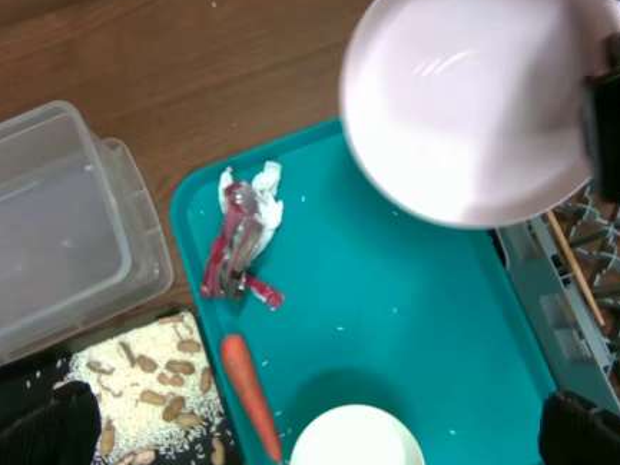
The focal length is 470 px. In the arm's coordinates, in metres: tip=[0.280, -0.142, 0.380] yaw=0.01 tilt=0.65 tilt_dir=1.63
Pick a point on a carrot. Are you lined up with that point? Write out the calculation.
Carrot: at (235, 351)
Where the gripper would land if lowered vertically: (333, 349)
Error right in the picture: about -0.094 m
Error up in the picture: about -0.002 m
Picture right, in the arm's axes = (cos(yaw), sin(yaw)) = (cos(0.01), sin(0.01)) = (1.000, 0.010)
Picture up, in the arm's axes = (-sin(yaw), cos(yaw)) = (-0.010, 1.000)
Move = error right * picture right + error up * picture up = -0.094 * (1.000, 0.010) + (-0.002) * (-0.010, 1.000) = (-0.094, -0.003) m
Target = tip + move = (0.280, -0.142) + (-0.094, -0.003) = (0.186, -0.145) m
Distance to move = sqrt((-0.094)^2 + (-0.003)^2) = 0.094 m
Lined up (within 0.02 m)? 0.094 >= 0.02, so no
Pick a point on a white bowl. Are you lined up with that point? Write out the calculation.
White bowl: at (355, 457)
Where the gripper would land if lowered vertically: (333, 349)
Error right in the picture: about 0.021 m
Error up in the picture: about -0.093 m
Picture right, in the arm's axes = (cos(yaw), sin(yaw)) = (cos(0.01), sin(0.01)) = (1.000, 0.010)
Picture up, in the arm's axes = (-sin(yaw), cos(yaw)) = (-0.010, 1.000)
Move = error right * picture right + error up * picture up = 0.021 * (1.000, 0.010) + (-0.093) * (-0.010, 1.000) = (0.022, -0.093) m
Target = tip + move = (0.280, -0.142) + (0.022, -0.093) = (0.302, -0.235) m
Distance to move = sqrt(0.022^2 + (-0.093)^2) = 0.096 m
Lined up (within 0.02 m)? 0.096 >= 0.02, so no
